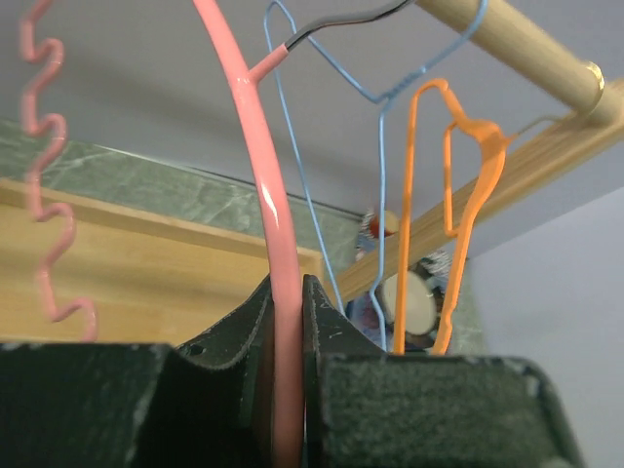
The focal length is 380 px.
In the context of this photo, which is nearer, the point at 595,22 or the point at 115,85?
the point at 595,22

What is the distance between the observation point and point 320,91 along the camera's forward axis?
2.019 ft

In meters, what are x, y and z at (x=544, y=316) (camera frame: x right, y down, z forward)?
(0.560, 0.191, 0.906)

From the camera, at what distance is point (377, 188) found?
2.864ft

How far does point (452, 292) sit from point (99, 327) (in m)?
0.488

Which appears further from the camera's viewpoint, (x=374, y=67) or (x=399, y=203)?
(x=399, y=203)

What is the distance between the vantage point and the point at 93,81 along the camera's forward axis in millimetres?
568

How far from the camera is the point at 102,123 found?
2.105ft

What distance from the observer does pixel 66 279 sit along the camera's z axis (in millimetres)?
551

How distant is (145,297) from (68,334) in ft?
0.371

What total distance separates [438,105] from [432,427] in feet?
2.266

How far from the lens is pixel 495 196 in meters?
0.396

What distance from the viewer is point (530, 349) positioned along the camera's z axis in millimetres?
915

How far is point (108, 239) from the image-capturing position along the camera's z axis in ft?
1.987

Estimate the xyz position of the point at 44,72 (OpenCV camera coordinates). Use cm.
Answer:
(-38.7, -23.8, 54.8)

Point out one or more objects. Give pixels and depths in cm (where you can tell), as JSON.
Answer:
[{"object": "pink hanger", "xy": [263, 185]}, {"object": "wooden rod", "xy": [507, 44], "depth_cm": 24.8}]

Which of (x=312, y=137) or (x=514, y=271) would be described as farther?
(x=514, y=271)
